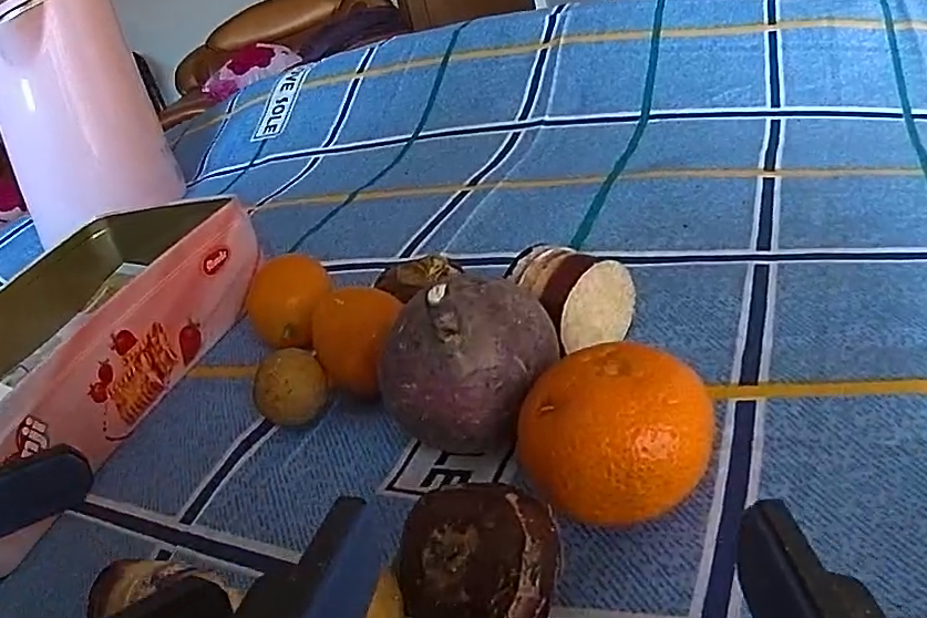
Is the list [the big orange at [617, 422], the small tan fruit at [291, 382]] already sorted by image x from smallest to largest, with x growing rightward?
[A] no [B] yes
A
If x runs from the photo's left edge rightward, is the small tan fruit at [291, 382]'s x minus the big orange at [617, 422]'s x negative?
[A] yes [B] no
A
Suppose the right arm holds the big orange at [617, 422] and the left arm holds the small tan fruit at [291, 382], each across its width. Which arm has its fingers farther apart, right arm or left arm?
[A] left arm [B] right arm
B
